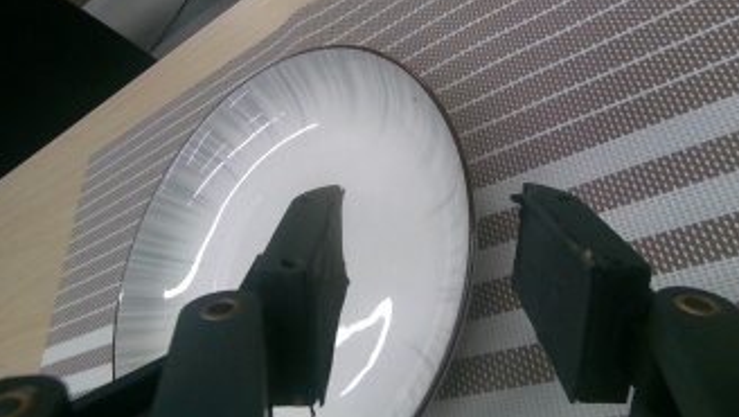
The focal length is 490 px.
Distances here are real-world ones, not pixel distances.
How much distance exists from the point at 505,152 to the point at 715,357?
0.425 feet

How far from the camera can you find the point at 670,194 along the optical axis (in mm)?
142

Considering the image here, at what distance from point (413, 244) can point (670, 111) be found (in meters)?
0.097

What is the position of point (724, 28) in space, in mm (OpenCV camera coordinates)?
(112, -57, 147)

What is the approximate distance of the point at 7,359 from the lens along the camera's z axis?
1.198 ft

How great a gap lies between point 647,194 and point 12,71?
1.523 meters

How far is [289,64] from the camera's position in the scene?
222mm

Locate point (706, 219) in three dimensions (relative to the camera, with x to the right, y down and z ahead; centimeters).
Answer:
(9.5, 0.3, 13.5)

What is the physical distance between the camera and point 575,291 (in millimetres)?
74

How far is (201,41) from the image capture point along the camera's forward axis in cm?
35.6

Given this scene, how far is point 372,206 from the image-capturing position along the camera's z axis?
204 millimetres

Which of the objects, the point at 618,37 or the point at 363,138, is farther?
the point at 363,138

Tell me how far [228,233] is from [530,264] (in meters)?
0.180

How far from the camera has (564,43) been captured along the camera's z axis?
17.9cm

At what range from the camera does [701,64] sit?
0.148 metres

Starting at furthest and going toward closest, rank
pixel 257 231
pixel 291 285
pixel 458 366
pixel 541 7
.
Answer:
pixel 257 231 → pixel 541 7 → pixel 458 366 → pixel 291 285

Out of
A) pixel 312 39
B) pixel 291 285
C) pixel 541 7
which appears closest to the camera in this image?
pixel 291 285

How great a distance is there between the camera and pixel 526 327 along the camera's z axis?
0.155 meters

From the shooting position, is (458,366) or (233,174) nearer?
(458,366)

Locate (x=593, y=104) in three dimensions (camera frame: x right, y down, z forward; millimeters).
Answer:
(77, -36, 164)

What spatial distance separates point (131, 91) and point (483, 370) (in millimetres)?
363

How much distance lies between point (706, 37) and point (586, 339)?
131 mm

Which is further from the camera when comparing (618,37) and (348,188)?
(348,188)
